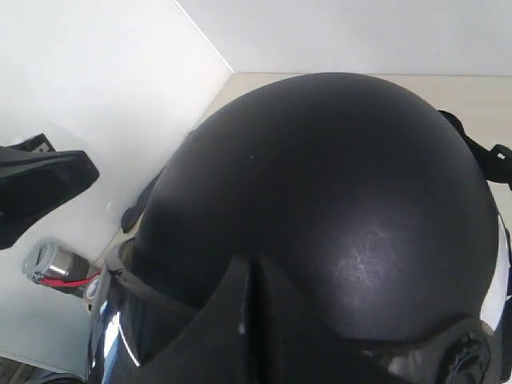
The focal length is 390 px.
Left/right offset of the shell located at (335, 184) with respect to the end effector?
From here, 0.032 metres right.
Given the wrist camera frame, should the end effector be moved up or down to point directly at the shell located at (335, 184)?
Looks like up.
how far till the fingertips are even with the shell located at (335, 184)
Still 0.040 metres.
